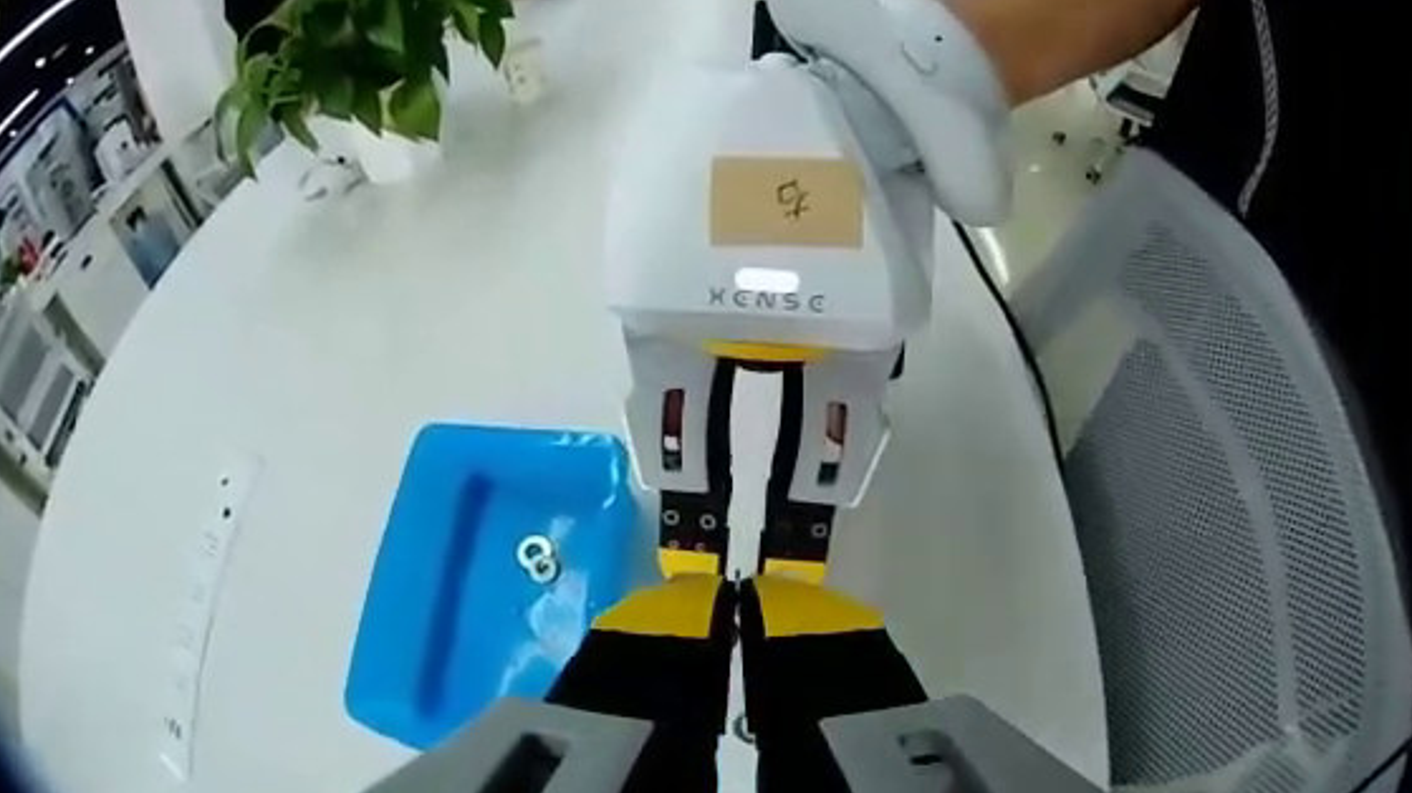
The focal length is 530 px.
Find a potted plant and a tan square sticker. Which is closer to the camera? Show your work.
Potted plant: pixel (354, 44), depth ≈ 36.4 cm
Tan square sticker: pixel (769, 200), depth ≈ 8.8 cm
Comparison: 8.8 < 36.4
Closer to the camera: tan square sticker
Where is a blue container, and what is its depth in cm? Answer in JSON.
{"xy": [460, 630], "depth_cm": 22.4}
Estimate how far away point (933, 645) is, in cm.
21.7
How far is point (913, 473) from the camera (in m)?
0.28
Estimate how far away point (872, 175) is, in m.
0.09
